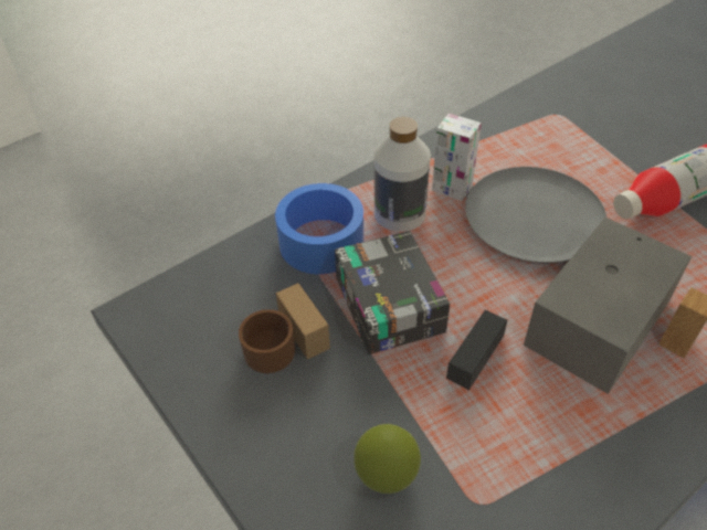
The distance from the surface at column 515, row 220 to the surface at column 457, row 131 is 126 mm.
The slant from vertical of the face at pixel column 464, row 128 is 90 degrees.
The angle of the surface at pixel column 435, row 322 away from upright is 0 degrees.
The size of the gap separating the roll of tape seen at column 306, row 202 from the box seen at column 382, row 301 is 10 mm.
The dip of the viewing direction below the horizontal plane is 48 degrees.
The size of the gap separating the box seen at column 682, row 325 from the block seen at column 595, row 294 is 14 mm.
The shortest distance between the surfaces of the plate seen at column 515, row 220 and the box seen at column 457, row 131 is 5 mm.
